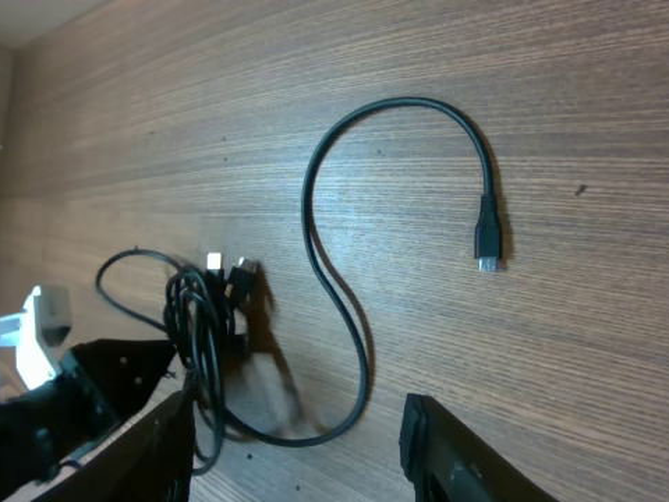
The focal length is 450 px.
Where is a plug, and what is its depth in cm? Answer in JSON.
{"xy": [487, 236], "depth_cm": 26.3}
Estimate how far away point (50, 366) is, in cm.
32.2
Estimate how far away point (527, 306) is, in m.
0.25
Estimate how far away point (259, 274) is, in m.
0.39
